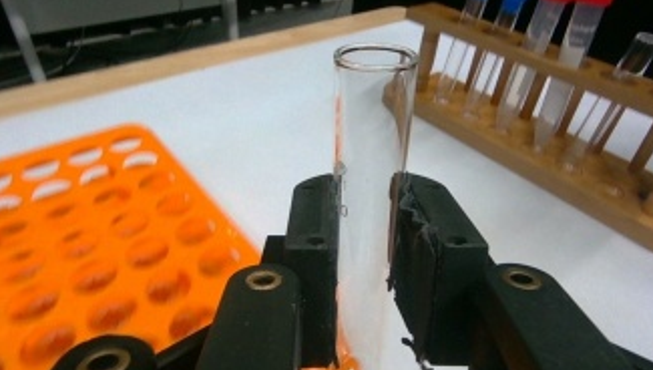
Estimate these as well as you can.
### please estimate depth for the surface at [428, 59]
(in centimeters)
about 38.1 centimeters

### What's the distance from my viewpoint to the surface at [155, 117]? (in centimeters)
about 36.6 centimeters

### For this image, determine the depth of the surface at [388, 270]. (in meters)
about 0.088 meters

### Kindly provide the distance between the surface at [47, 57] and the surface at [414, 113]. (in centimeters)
about 196.3 centimeters

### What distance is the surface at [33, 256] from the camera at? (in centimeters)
about 18.3 centimeters

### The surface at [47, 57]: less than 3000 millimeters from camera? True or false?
true

